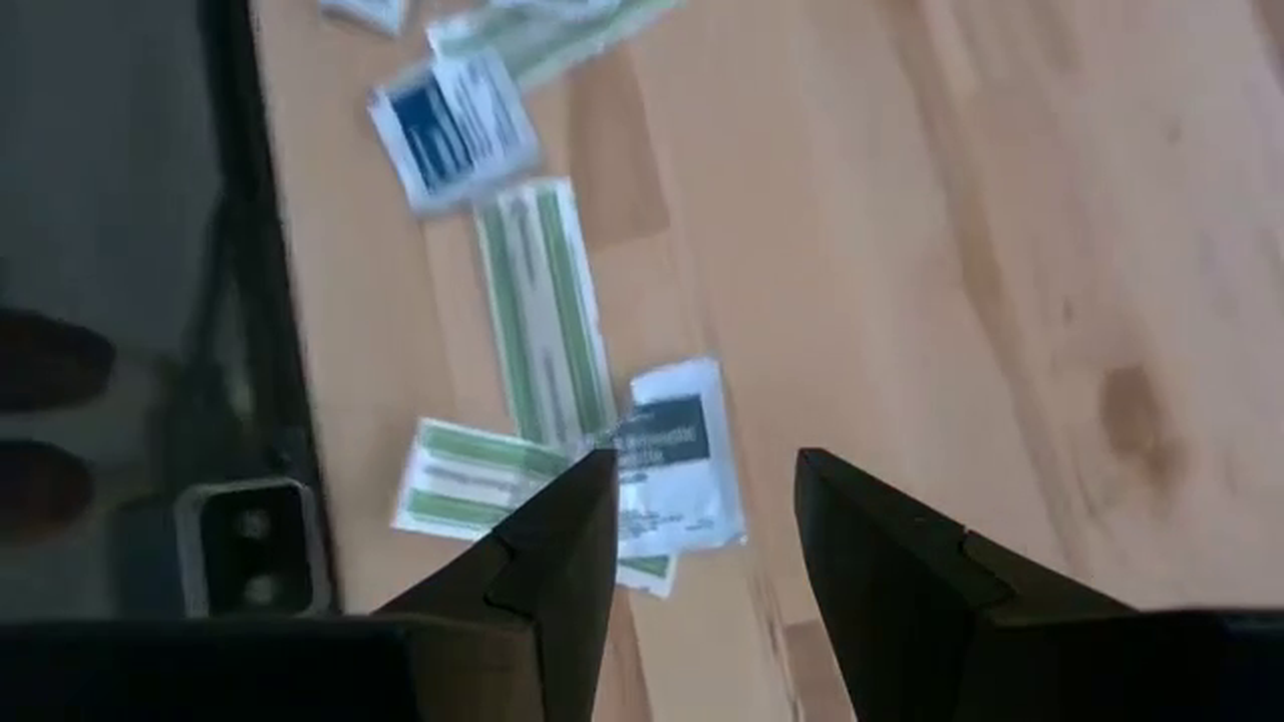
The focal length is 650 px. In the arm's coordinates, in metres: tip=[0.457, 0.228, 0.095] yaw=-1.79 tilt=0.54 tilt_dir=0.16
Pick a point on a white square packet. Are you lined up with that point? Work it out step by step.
White square packet: at (673, 452)
Spot straight below the gripper: (755, 462)
Gap right in the picture ~ -0.024 m
Gap up in the picture ~ 0.003 m
Picture right, in the arm's axes = (cos(yaw), sin(yaw)) = (cos(-1.79), sin(-1.79)) = (-0.217, -0.976)
Picture up, in the arm's axes = (-sin(yaw), cos(yaw)) = (0.976, -0.217)
Move = gap right * picture right + gap up * picture up = -0.024 * (-0.217, -0.976) + 0.003 * (0.976, -0.217) = (0.008, 0.023) m
Goal = tip + move = (0.457, 0.228) + (0.008, 0.023) = (0.465, 0.251) m
Length of the move = sqrt(0.008**2 + 0.023**2) = 0.024 m
Lined up (within 0.02 m)? 0.024 >= 0.02, so no
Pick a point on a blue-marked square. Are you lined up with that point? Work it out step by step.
Blue-marked square: at (452, 123)
Spot straight below the gripper: (755, 462)
Gap right in the picture ~ -0.099 m
Gap up in the picture ~ 0.115 m
Picture right, in the arm's axes = (cos(yaw), sin(yaw)) = (cos(-1.79), sin(-1.79)) = (-0.217, -0.976)
Picture up, in the arm's axes = (-sin(yaw), cos(yaw)) = (0.976, -0.217)
Move = gap right * picture right + gap up * picture up = -0.099 * (-0.217, -0.976) + 0.115 * (0.976, -0.217) = (0.134, 0.072) m
Goal = tip + move = (0.457, 0.228) + (0.134, 0.072) = (0.591, 0.300) m
Length of the move = sqrt(0.134**2 + 0.072**2) = 0.152 m
Lined up (within 0.02 m)? 0.152 >= 0.02, so no
